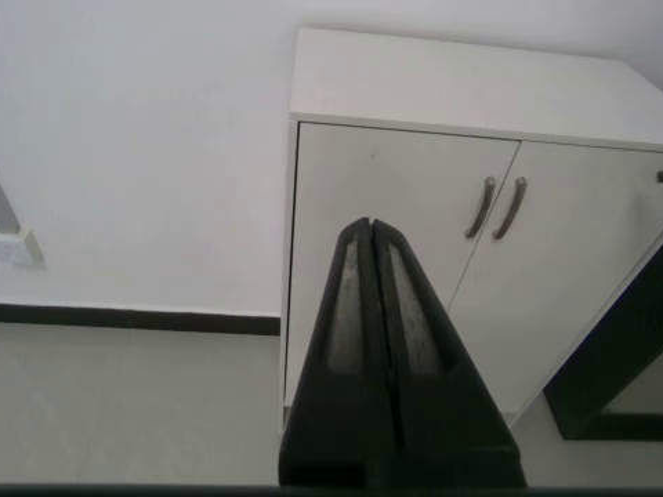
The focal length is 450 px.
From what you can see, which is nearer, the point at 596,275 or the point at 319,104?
the point at 319,104

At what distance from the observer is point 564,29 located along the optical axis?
667mm

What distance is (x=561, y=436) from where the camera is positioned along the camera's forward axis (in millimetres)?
1025

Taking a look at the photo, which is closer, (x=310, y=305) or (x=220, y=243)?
(x=310, y=305)

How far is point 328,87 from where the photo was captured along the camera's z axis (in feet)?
1.620

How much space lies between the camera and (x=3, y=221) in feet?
2.817

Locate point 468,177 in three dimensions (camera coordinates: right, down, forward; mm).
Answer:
(156, -80, 509)

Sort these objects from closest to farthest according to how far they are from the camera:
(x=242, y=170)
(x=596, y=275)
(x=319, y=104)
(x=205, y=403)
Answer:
(x=319, y=104) < (x=596, y=275) < (x=242, y=170) < (x=205, y=403)

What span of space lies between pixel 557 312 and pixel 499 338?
0.099m

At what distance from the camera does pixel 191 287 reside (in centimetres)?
101.9

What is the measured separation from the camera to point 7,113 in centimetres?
72.9

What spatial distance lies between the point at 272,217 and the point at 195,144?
0.649ft

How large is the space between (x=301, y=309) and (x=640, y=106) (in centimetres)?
51.5

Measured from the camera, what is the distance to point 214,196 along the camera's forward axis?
0.847 meters

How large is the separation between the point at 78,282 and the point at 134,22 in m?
0.601

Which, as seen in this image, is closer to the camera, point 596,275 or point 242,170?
point 596,275

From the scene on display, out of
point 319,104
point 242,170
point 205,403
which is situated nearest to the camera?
point 319,104

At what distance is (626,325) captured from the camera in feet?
2.734

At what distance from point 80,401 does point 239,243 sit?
0.493 meters

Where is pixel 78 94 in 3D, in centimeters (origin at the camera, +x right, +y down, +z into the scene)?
(-40.0, -24.3, 71.0)

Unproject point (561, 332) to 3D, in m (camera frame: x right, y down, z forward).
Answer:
(0.373, 0.136, 0.723)

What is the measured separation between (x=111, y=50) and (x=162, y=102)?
9.9 cm

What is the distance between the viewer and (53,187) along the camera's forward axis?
82.5 cm
